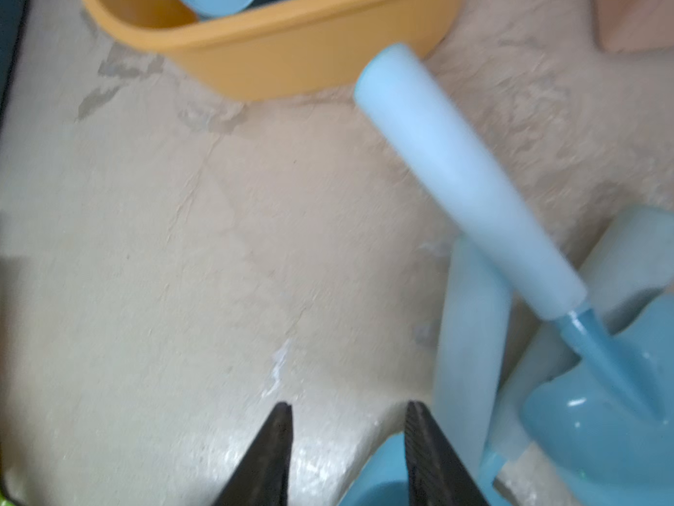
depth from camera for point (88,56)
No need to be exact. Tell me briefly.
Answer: The distance from the camera to point (88,56) is 21 cm.
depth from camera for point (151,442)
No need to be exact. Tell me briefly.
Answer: The distance from the camera to point (151,442) is 18 cm.
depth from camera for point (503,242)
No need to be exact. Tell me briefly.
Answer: The distance from the camera to point (503,242) is 11 cm.
